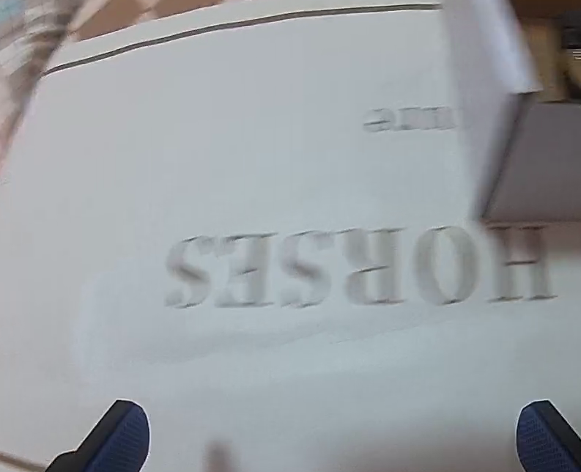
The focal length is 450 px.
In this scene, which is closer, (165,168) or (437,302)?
(437,302)

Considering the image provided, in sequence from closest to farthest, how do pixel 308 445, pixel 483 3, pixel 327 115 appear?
pixel 483 3, pixel 308 445, pixel 327 115

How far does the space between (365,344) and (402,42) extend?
5.60 inches

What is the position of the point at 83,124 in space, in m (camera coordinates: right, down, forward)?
(-0.115, -0.063, 0.225)

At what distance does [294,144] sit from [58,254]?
12.2 centimetres

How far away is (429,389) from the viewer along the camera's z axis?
0.14 m

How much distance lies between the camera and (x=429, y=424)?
0.438ft

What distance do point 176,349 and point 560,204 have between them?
0.495 feet

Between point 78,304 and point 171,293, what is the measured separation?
0.05m

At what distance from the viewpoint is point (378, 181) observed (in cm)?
17.2

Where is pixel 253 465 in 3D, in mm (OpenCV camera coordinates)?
(-14, 79, 141)

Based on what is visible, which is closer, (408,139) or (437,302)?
(437,302)

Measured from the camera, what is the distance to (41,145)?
0.750ft

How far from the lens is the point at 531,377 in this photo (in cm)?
13.1

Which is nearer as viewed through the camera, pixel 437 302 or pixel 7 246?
pixel 437 302

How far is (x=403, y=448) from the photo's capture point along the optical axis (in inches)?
5.22

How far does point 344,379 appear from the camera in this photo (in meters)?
0.15

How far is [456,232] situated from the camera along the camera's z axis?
15.7cm

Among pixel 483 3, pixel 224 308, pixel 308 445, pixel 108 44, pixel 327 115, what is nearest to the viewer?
pixel 483 3

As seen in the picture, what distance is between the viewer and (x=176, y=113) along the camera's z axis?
0.21 metres

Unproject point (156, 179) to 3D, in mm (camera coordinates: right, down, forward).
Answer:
(-61, -26, 197)

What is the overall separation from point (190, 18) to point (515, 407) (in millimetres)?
255

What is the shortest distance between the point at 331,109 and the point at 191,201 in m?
0.07
